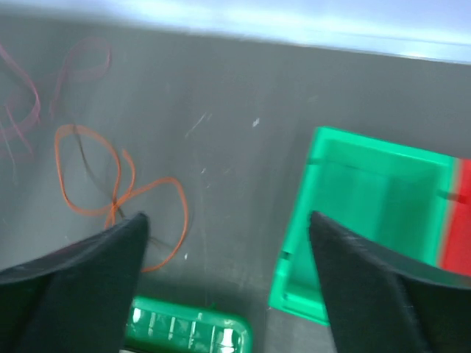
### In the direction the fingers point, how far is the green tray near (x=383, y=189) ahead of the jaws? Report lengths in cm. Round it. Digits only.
11

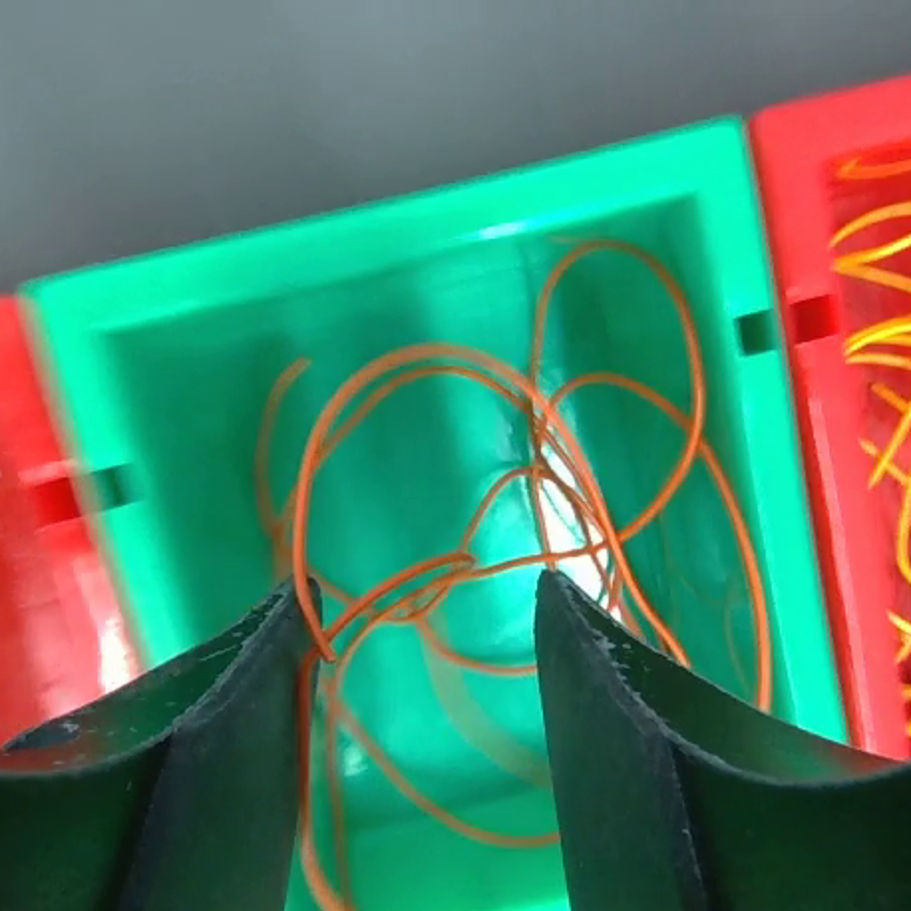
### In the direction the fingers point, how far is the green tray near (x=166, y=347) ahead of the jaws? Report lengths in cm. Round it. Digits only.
3

